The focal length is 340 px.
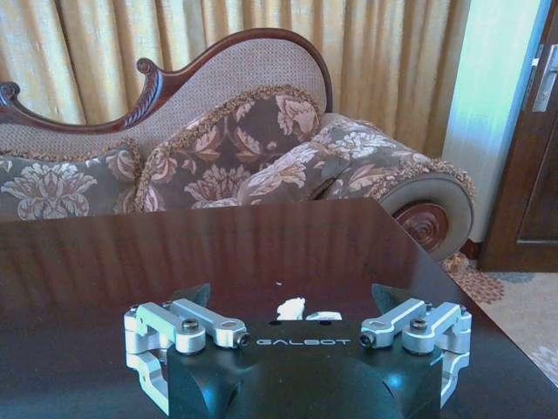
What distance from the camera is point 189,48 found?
184.6 centimetres

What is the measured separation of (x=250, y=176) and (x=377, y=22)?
4.585 feet

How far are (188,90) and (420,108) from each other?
156.3 cm

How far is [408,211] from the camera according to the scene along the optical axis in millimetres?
862

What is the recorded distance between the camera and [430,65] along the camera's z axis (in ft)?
7.038

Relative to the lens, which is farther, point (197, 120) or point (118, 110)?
point (118, 110)

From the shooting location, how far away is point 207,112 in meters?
1.335

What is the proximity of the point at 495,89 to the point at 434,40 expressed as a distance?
0.766 meters

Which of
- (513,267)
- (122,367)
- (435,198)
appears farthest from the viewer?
(513,267)

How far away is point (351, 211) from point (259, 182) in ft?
2.309

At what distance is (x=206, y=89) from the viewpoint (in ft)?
4.760

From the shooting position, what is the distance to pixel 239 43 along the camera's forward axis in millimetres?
1441

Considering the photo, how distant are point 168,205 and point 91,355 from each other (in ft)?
3.616

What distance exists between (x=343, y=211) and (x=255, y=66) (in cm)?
117.3

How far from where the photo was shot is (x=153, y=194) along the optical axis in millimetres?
1320

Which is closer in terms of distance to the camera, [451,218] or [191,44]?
[451,218]

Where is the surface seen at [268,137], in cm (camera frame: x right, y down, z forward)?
(-2.4, -28.3, 131.5)

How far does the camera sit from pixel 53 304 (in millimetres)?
288

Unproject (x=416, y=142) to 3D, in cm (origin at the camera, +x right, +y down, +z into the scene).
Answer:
(96.8, -47.0, 233.8)

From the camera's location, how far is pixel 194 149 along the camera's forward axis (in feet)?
4.303

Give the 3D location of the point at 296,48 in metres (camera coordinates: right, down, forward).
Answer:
(0.089, -0.701, 1.465)

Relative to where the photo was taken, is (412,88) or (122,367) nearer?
(122,367)

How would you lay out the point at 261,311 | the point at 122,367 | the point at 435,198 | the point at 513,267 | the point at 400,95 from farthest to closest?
the point at 400,95
the point at 513,267
the point at 435,198
the point at 261,311
the point at 122,367
